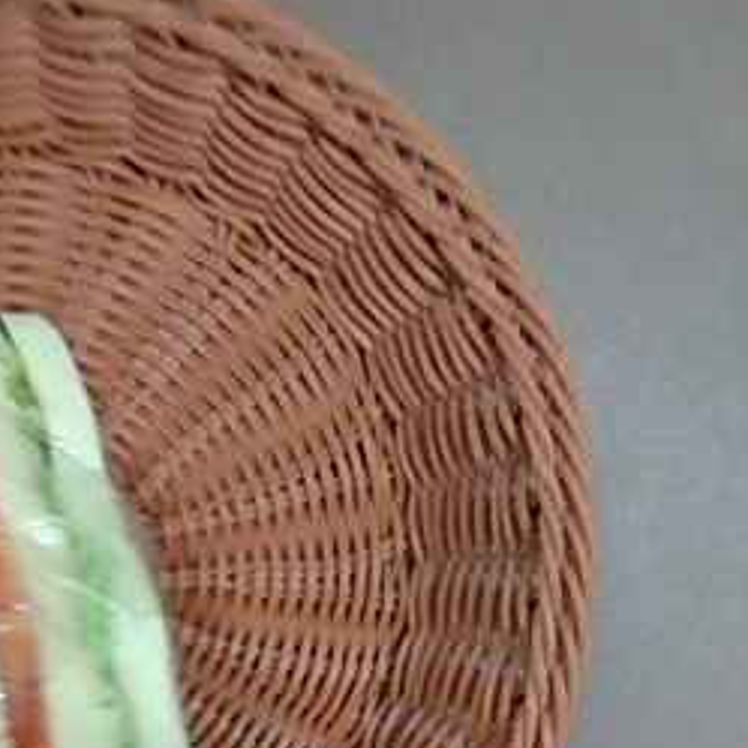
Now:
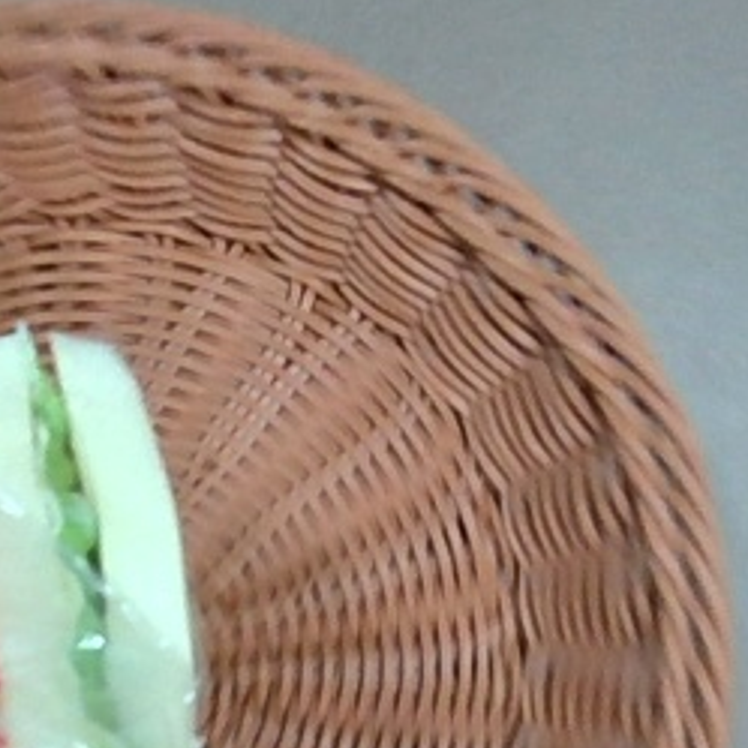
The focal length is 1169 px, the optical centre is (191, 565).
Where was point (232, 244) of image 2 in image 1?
[164, 183]
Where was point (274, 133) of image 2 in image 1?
[220, 78]
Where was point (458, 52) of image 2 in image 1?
[371, 25]
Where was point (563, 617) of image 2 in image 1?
[449, 536]
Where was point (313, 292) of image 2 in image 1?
[237, 232]
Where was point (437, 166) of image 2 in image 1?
[364, 118]
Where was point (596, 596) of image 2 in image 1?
[481, 511]
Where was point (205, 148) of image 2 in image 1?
[154, 88]
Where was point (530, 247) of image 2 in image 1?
[440, 195]
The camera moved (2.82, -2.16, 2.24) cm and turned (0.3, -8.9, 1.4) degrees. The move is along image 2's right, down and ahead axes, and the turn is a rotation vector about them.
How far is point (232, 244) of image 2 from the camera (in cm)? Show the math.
Match in image 1: (164, 183)
Lens distortion: small
Without the rotation = (164, 183) rotated by (-0.3, 8.9, -1.4) degrees = (337, 185)
Parallax in x = 337 - 232 = 105 px
Pixels from centre = 337 - 191 = 146 px
Depth = (focal length * move right - pixels from centre * move ahead) / parallax = (1169 * 2.82 - 146 * 2.24) / 105 = (3296.58 - 327.04) / 105 = 2969.54 / 105 = 28.3 cm
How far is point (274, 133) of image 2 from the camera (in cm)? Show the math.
Match in image 1: (220, 78)
Lens distortion: small
Without the rotation = (220, 78) rotated by (-0.3, 8.9, -1.4) degrees = (391, 75)
Parallax in x = 391 - 274 = 117 px
Pixels from centre = 391 - 191 = 200 px
Depth = (focal length * move right - pixels from centre * move ahead) / parallax = (1169 * 2.82 - 200 * 2.24) / 117 = (3296.58 - 448) / 117 = 2848.58 / 117 = 24.3 cm
